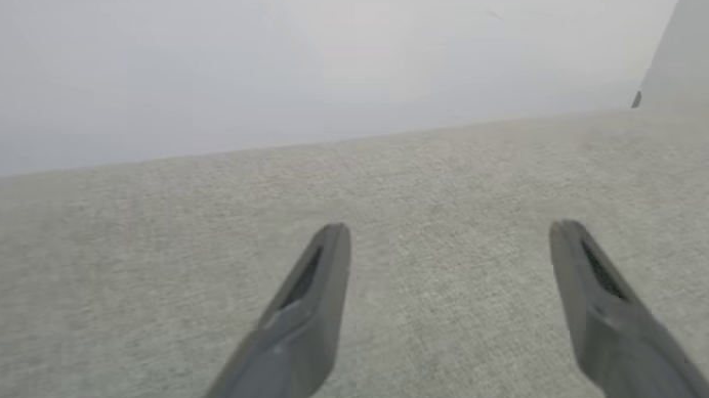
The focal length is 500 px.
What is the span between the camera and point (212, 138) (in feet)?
1.389

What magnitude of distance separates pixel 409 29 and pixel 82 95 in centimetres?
24.9

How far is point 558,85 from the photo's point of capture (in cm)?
52.8

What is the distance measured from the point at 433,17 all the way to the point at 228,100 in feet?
0.612

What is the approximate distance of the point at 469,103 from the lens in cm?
50.1

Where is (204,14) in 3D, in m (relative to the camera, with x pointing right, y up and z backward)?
(-0.105, 0.131, -0.369)

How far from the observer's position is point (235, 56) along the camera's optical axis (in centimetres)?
39.3

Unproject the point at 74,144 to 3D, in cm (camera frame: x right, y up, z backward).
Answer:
(-19.4, 3.9, -38.8)

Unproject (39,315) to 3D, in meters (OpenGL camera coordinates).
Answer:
(-0.096, -0.036, -0.176)

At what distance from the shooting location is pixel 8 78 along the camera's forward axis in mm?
350

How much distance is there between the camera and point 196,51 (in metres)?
0.381

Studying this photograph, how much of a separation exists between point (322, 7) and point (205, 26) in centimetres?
8.6

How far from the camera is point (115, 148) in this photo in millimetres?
399

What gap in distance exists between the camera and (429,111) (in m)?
0.490

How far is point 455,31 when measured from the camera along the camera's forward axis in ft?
1.471
